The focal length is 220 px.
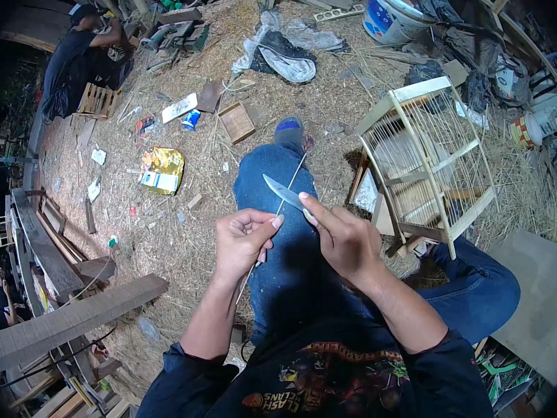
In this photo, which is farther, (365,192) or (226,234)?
(365,192)

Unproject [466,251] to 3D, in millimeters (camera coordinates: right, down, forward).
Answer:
(564, 121, 446)

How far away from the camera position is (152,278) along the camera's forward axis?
858 millimetres

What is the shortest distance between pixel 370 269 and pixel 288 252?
133 millimetres

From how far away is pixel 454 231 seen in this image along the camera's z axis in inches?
12.31

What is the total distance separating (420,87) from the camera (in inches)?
12.26

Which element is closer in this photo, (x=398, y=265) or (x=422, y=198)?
(x=422, y=198)

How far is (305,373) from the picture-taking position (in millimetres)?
226

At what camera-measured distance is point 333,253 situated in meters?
0.294

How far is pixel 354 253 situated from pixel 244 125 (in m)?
0.748

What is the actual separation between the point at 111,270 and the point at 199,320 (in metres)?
1.145

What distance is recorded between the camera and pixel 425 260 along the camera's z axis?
74.9 centimetres

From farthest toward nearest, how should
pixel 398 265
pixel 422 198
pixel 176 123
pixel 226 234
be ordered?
pixel 176 123
pixel 398 265
pixel 422 198
pixel 226 234

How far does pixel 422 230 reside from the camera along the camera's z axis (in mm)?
412

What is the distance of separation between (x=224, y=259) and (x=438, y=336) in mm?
377

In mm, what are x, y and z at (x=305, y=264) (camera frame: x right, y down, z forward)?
(46, 93, 348)

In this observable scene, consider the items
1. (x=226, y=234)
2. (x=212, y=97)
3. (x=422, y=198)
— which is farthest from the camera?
(x=212, y=97)

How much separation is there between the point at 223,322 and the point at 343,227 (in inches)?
9.84

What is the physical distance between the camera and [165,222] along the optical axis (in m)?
0.941

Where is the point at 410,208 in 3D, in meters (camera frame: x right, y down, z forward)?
(0.387, -0.004, 0.548)

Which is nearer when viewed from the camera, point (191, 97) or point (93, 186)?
point (191, 97)

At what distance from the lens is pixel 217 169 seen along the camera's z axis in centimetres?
88.5

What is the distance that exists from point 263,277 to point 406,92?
44.5cm
